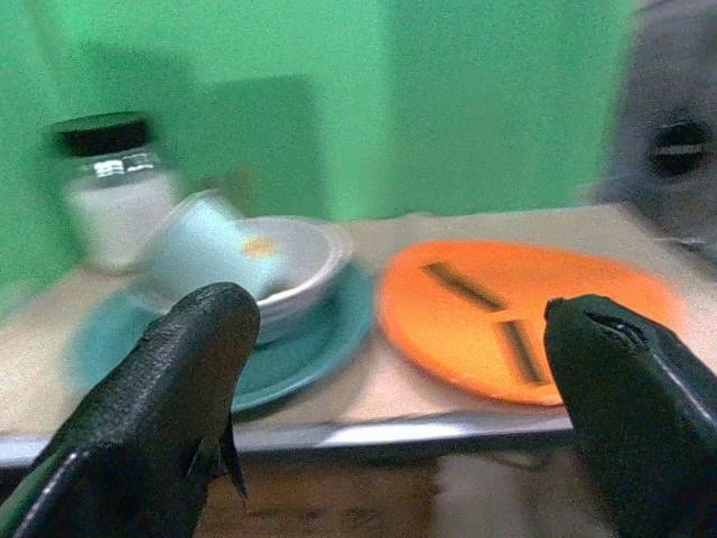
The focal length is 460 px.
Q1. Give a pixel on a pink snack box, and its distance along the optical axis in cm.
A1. I can't tell, because I don't see any pink snack box.

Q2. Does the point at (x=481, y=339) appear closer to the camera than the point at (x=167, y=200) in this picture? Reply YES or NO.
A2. YES

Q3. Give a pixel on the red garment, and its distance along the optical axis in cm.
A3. I don't see any red garment in this image.

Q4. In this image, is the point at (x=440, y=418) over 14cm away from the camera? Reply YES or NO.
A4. YES

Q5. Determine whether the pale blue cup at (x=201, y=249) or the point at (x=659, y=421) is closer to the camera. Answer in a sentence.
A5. For the pale blue cup at (x=201, y=249) versus the point at (x=659, y=421), closer to the camera is the point at (x=659, y=421).

